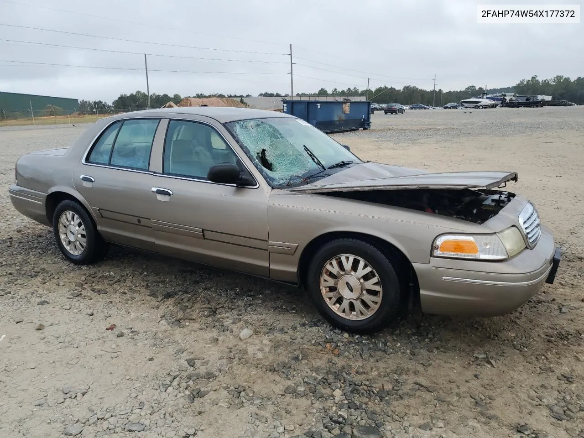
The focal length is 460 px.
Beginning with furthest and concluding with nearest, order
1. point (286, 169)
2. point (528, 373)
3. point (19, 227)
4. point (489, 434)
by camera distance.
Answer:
1. point (19, 227)
2. point (286, 169)
3. point (528, 373)
4. point (489, 434)

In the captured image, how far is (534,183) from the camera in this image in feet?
28.1

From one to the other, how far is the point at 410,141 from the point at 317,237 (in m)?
15.5

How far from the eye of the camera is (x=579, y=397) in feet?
8.71

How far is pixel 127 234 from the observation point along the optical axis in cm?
434

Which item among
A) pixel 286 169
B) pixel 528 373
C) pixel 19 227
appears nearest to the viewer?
pixel 528 373

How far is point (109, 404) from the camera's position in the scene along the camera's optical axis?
2678mm

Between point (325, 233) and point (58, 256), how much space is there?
3.42 meters

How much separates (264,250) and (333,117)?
64.7 feet

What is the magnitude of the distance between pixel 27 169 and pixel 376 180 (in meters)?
3.90

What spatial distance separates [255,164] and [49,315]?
6.89ft

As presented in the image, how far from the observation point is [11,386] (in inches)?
112

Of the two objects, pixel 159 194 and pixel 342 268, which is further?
pixel 159 194

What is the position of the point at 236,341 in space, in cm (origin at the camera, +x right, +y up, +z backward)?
(-41, -90, -334)

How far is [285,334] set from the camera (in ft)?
11.3

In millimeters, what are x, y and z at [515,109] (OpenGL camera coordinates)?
(26298, 12921, -53750)

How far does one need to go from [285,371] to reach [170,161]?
2.10 m

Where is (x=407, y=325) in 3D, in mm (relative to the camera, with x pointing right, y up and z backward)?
(893, -822, -3537)

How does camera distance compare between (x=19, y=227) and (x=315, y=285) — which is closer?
(x=315, y=285)

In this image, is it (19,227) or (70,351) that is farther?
(19,227)

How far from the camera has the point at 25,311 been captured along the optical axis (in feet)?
12.5

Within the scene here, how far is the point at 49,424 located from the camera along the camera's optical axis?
98.7 inches

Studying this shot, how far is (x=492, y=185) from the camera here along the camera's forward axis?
2.97 meters
